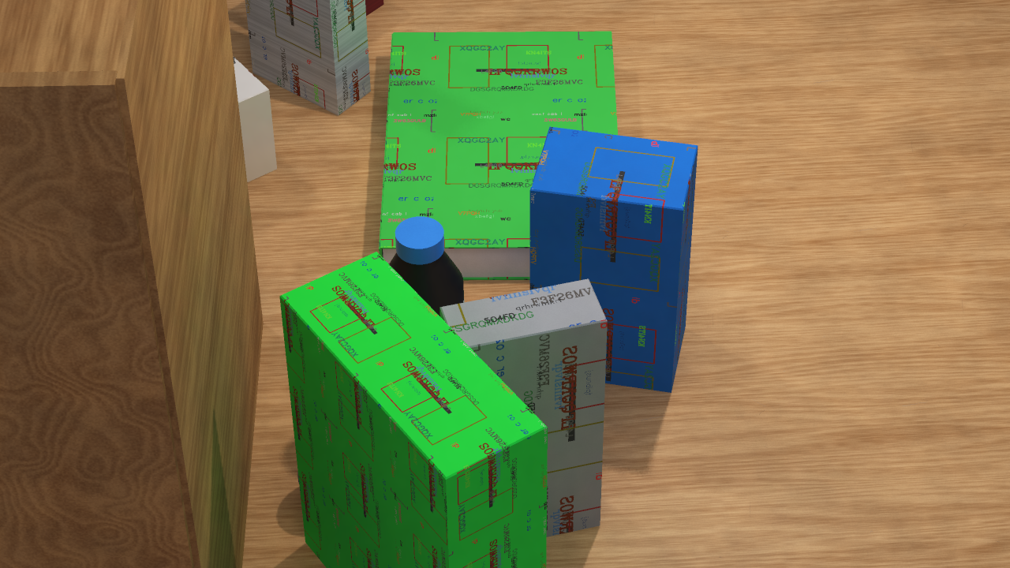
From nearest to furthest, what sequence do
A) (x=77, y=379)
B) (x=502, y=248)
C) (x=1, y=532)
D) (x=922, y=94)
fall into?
(x=77, y=379) → (x=1, y=532) → (x=502, y=248) → (x=922, y=94)

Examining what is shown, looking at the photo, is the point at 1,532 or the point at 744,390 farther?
the point at 744,390

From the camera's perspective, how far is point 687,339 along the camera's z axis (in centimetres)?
147.9

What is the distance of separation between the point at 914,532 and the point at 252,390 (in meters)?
0.428

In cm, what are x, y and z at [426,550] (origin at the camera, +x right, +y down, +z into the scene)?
(-4.2, 14.2, 117.4)

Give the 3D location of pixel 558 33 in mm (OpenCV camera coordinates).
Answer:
(41, -191, 1679)

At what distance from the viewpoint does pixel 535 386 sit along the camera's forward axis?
125.9 cm

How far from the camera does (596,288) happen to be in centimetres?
139.2

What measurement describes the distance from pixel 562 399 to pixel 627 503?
130 mm

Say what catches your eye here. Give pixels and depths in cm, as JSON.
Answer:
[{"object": "box", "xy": [619, 241], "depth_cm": 136.1}]

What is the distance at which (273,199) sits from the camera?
1.587 metres

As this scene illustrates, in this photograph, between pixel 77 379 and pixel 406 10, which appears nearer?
pixel 77 379

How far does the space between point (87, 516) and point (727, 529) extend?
1.409 feet

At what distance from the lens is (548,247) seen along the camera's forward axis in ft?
4.516

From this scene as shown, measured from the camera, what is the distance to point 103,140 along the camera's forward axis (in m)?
0.941

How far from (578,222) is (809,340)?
0.701 feet

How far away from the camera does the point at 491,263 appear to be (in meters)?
1.515

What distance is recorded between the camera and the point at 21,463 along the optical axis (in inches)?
42.47
